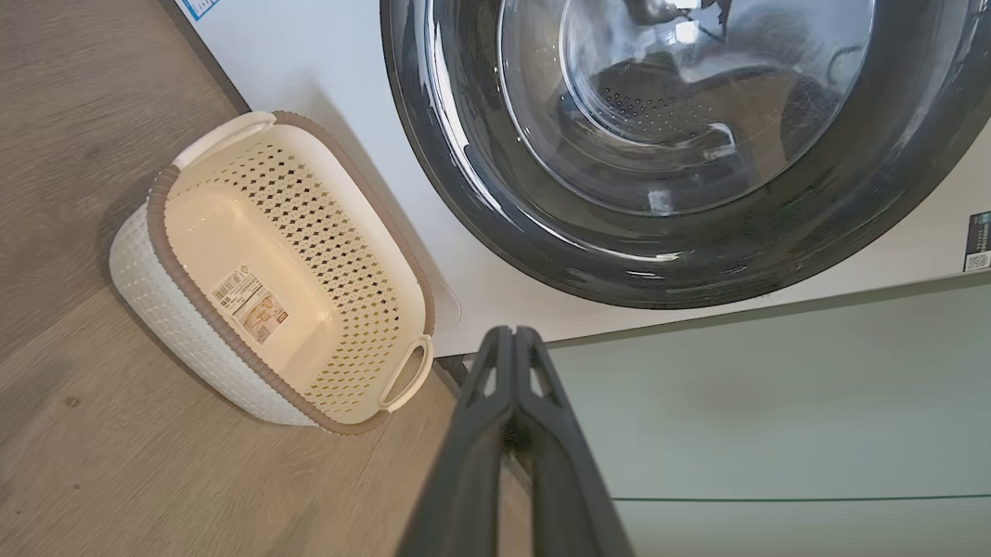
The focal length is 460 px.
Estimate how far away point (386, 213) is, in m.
0.53
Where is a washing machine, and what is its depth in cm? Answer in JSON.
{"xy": [671, 136], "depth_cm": 44.3}
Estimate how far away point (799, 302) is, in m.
0.49
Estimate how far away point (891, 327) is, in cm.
47.8
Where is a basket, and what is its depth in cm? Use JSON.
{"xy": [267, 274], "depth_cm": 52.6}
